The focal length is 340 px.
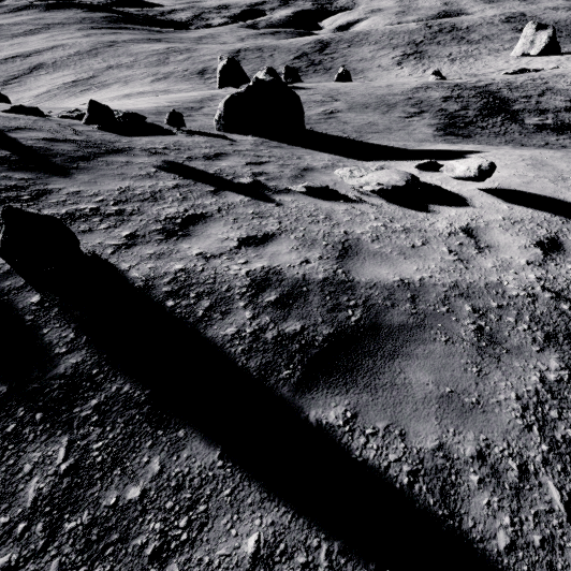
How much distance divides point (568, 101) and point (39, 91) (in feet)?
246

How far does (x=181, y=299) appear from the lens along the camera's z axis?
3252 millimetres

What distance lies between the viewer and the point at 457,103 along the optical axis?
20.1 metres

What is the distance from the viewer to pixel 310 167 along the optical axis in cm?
810

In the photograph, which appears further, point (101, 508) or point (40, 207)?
point (40, 207)

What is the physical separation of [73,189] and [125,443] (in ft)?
14.4

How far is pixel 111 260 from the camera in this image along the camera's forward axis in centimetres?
357

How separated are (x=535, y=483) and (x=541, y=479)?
0.07 metres

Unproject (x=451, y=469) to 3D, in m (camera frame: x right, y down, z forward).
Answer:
(1.12, 1.23, 2.36)

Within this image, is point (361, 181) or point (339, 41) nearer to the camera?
point (361, 181)

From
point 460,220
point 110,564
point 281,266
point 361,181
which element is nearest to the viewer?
point 110,564

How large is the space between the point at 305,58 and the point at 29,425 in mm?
75824

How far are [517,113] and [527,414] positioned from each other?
2262 centimetres

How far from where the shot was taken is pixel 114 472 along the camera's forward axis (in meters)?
2.15

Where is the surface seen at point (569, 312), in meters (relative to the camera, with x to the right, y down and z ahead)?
(3.06, 0.29, 3.69)

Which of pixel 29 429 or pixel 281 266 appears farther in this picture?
pixel 281 266

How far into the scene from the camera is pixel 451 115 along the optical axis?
59.0 ft

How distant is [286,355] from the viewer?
9.62 ft

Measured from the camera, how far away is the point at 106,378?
2.59 metres

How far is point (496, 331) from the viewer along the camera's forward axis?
3.43 m

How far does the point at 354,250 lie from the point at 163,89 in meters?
51.7

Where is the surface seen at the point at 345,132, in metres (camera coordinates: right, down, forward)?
(2.39, -6.18, 13.49)

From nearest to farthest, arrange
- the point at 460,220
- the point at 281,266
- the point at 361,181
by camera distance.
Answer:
the point at 281,266, the point at 460,220, the point at 361,181
